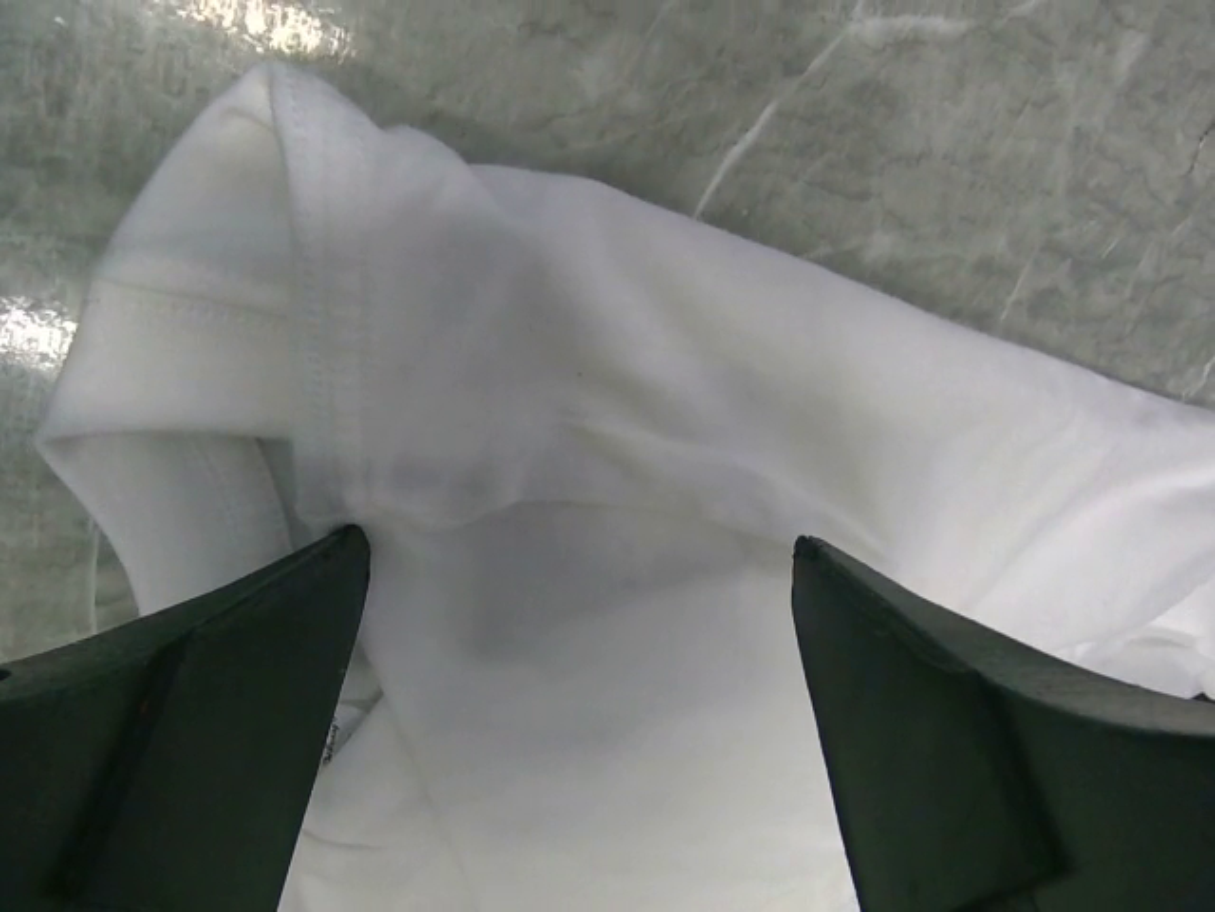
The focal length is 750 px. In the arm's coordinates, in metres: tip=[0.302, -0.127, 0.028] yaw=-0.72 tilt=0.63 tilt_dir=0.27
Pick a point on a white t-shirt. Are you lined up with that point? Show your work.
White t-shirt: at (583, 407)
Going straight down, the gripper lands at: (548, 513)
Offset right in the picture ≈ 0.008 m
Offset up in the picture ≈ 0.024 m
Picture right, in the arm's axes = (cos(yaw), sin(yaw)) = (cos(-0.72), sin(-0.72)) = (0.752, -0.659)
Picture up, in the arm's axes = (-sin(yaw), cos(yaw)) = (0.659, 0.752)
Move = offset right * picture right + offset up * picture up = 0.008 * (0.752, -0.659) + 0.024 * (0.659, 0.752) = (0.022, 0.013) m
Goal = tip + move = (0.302, -0.127) + (0.022, 0.013) = (0.324, -0.114) m
Distance to move = sqrt(0.022^2 + 0.013^2) = 0.026 m
Lined up (within 0.02 m)? 0.026 >= 0.02, so no
